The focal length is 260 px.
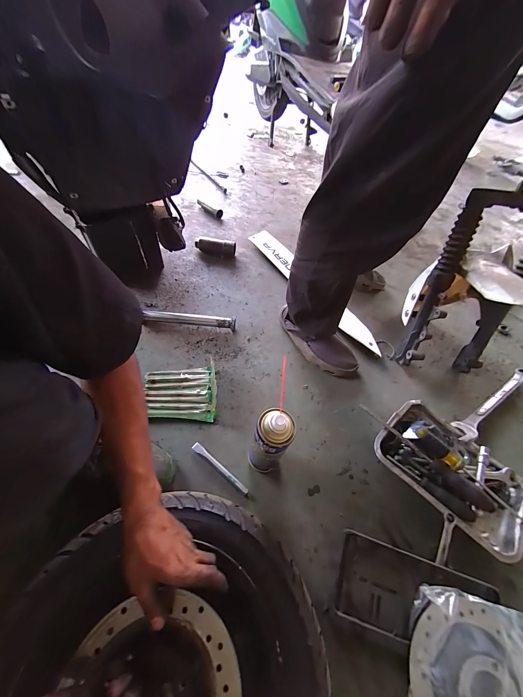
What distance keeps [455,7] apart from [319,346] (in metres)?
0.57

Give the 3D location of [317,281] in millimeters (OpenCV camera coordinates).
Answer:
(116, -140, 536)

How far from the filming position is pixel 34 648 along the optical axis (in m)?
0.32

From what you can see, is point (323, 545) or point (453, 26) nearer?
point (453, 26)

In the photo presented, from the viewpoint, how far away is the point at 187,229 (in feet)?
3.46

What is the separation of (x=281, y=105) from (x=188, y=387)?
6.461ft

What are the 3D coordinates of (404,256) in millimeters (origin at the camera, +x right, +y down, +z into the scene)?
(606, -392, 1096)

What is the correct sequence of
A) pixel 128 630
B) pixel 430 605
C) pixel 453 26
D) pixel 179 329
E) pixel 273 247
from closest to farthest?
1. pixel 453 26
2. pixel 128 630
3. pixel 430 605
4. pixel 179 329
5. pixel 273 247

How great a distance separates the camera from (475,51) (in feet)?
0.88

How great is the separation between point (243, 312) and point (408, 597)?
2.396ft

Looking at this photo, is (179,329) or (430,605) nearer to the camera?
(430,605)

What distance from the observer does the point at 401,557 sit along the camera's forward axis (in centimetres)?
46.5

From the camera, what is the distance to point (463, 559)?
0.51 m

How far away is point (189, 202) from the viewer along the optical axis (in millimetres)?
1170

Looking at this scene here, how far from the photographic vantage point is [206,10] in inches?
15.65

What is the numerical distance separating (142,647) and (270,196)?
1.50 metres

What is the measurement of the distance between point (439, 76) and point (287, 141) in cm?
186.4

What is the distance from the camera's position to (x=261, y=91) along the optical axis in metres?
1.67

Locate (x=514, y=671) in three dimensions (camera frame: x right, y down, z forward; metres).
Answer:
(0.385, 0.490, 0.392)

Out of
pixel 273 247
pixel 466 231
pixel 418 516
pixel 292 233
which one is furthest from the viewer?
pixel 292 233

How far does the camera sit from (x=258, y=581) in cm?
38.6

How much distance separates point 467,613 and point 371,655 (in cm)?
17.7
